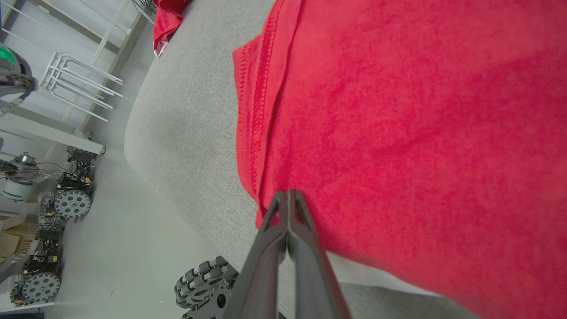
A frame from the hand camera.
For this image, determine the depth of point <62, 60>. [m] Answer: ~1.644 m.
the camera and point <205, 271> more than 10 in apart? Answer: Yes.
